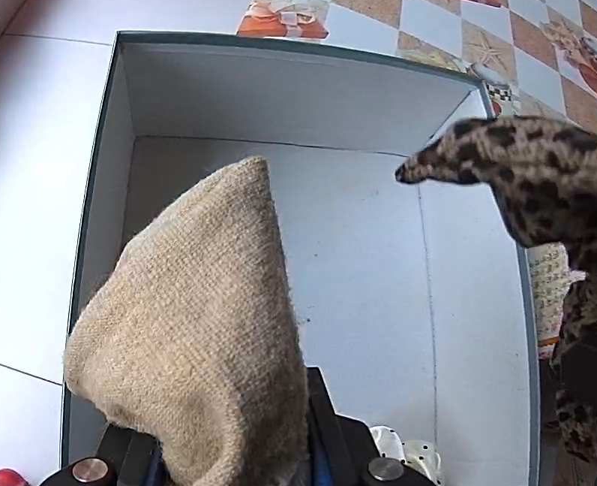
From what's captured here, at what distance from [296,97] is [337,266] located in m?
0.104

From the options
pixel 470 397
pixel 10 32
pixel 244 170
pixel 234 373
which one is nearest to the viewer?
pixel 234 373

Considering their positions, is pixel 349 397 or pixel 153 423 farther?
pixel 349 397

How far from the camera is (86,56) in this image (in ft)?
2.976

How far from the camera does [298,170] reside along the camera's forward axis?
29.9 centimetres

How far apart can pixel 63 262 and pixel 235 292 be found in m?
0.802

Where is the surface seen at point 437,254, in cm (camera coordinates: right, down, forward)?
(9.0, 0.7, 28.9)

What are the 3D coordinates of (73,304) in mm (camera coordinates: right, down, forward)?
(-81, 22, 152)

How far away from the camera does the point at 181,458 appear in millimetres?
69

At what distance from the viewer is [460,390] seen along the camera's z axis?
24.6 centimetres

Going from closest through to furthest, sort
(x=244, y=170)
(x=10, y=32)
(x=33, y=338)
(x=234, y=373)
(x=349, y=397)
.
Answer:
(x=234, y=373) → (x=244, y=170) → (x=349, y=397) → (x=33, y=338) → (x=10, y=32)

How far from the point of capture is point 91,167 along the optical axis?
0.169 m

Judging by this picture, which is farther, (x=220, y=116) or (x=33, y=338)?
(x=33, y=338)

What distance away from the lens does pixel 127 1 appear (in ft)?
3.216

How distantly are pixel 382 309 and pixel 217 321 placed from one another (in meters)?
0.219

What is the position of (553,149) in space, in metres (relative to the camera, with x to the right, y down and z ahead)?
(0.044, -0.016, 0.069)

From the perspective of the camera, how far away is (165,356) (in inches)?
2.81

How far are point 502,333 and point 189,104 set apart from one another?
212 mm

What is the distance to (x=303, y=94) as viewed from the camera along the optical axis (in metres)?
0.252

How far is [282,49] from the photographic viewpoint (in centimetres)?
21.7

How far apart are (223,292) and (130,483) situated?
3.7 centimetres

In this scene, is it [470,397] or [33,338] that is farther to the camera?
[33,338]

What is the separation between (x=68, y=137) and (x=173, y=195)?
0.709m
